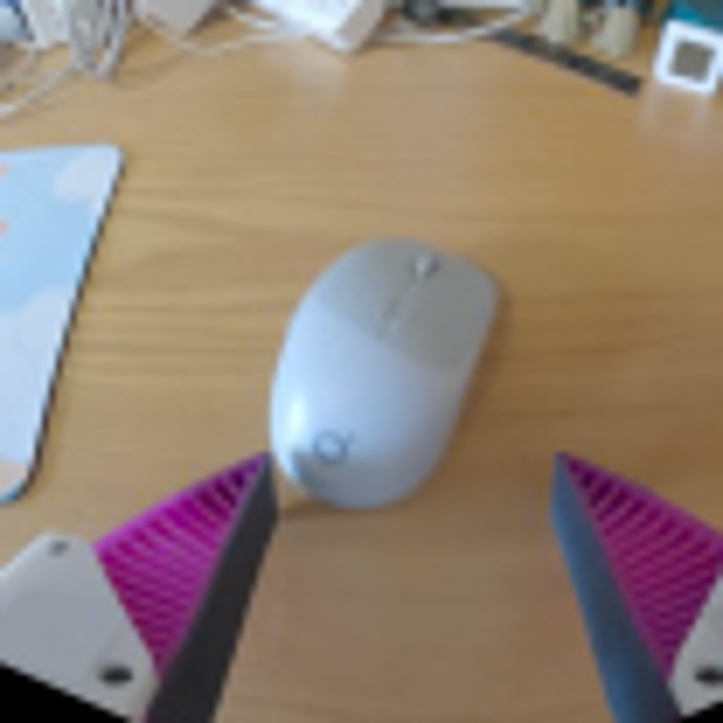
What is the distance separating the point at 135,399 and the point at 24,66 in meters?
0.320

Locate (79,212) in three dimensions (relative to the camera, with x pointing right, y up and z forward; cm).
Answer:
(-14.8, 7.1, 28.7)

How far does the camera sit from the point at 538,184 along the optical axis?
11.36 inches

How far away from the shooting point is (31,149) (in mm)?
320

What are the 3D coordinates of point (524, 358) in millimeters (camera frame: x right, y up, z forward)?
(65, 0, 237)

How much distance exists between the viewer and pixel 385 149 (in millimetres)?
305

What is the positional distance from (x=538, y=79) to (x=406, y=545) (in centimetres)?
28.8

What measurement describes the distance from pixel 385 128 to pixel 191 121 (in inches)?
4.54

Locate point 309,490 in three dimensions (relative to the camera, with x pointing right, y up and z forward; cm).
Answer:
(-1.8, -4.4, 20.4)

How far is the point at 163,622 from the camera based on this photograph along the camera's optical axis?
0.092m

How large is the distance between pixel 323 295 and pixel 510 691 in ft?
0.500

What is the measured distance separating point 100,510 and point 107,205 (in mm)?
162

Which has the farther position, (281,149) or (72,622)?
(281,149)

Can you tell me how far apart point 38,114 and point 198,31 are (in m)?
0.132

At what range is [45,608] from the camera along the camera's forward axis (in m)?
0.087

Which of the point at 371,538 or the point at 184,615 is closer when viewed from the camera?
the point at 184,615

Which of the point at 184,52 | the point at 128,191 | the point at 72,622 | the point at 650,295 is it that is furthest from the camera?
the point at 184,52

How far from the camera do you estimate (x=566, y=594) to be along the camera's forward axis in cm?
18.7

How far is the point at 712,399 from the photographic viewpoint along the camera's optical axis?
0.220m

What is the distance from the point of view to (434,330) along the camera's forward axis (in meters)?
0.212

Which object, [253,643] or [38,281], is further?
[38,281]

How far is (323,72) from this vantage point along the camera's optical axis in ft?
1.134

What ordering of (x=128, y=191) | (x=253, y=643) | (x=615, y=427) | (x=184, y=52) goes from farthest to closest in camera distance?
(x=184, y=52) → (x=128, y=191) → (x=615, y=427) → (x=253, y=643)
